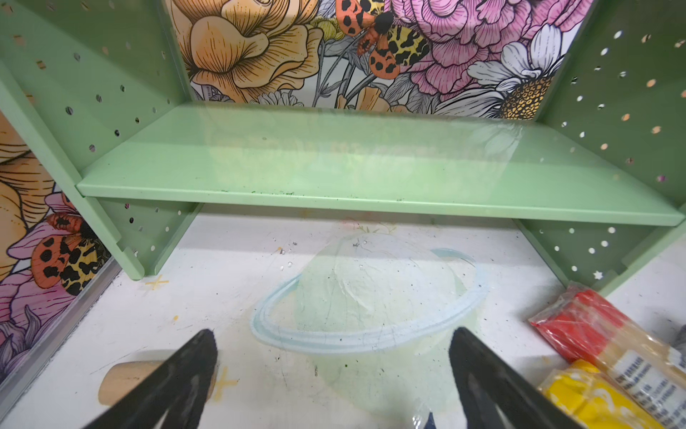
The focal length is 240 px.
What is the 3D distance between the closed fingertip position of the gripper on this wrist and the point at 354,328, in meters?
0.162

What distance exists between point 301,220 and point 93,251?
27.4cm

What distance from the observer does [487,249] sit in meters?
0.328

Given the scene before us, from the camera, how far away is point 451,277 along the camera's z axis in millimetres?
293

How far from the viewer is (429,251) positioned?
1.057 ft

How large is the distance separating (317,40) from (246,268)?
0.328m

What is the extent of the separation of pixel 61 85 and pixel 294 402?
0.957ft

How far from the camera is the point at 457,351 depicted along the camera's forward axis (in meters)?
0.091

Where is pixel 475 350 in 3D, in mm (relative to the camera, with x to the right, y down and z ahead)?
(47, 45, 81)

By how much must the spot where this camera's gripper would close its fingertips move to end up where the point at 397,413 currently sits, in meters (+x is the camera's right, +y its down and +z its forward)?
(0.051, 0.104, 0.099)

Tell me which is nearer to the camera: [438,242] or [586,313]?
[586,313]

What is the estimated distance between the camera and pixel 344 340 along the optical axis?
0.233 metres

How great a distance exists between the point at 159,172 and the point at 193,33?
0.941 feet

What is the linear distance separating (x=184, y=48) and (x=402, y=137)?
14.54 inches

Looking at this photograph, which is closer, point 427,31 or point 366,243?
point 366,243

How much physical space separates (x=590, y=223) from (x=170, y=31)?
0.538 meters

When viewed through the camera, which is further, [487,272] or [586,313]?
[487,272]

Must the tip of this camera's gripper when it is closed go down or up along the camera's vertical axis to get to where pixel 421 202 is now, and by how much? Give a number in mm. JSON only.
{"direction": "up", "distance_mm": 54}

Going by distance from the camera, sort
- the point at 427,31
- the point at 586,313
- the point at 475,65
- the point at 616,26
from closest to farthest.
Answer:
1. the point at 586,313
2. the point at 616,26
3. the point at 427,31
4. the point at 475,65

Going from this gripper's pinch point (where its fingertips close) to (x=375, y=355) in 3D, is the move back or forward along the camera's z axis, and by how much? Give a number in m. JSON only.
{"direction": "forward", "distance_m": 0.129}

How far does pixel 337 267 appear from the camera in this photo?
29.5 centimetres

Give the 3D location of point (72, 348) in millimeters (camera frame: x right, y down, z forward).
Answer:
(-234, 119, 215)

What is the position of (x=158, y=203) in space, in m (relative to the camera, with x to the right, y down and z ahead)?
(-0.210, -0.003, 0.288)

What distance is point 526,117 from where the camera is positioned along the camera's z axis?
433mm

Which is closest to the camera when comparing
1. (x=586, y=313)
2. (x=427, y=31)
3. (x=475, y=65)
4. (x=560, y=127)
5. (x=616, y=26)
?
(x=586, y=313)

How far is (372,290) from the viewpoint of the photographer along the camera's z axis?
0.900 feet

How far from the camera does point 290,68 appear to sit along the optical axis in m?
0.395
